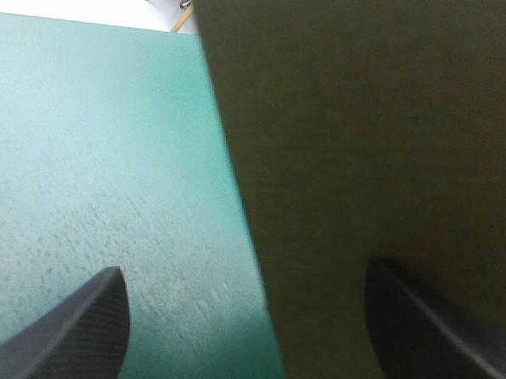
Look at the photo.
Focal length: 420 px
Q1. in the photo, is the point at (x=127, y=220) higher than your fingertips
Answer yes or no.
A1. yes

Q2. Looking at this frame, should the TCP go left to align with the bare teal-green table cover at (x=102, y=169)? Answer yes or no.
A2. yes

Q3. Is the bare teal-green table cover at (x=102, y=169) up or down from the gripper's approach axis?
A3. down

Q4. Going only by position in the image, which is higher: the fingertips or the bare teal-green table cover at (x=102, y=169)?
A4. the bare teal-green table cover at (x=102, y=169)

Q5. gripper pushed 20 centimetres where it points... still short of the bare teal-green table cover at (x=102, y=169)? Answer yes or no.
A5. yes

